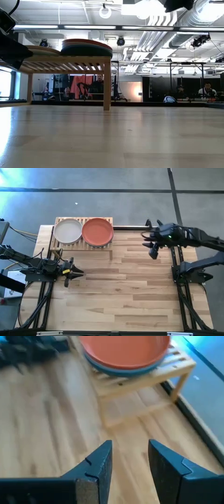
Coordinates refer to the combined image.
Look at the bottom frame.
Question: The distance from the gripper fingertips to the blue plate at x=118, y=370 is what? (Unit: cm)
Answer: 21.7 centimeters.

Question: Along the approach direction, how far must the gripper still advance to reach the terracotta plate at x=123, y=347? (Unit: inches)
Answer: 11.3 inches.

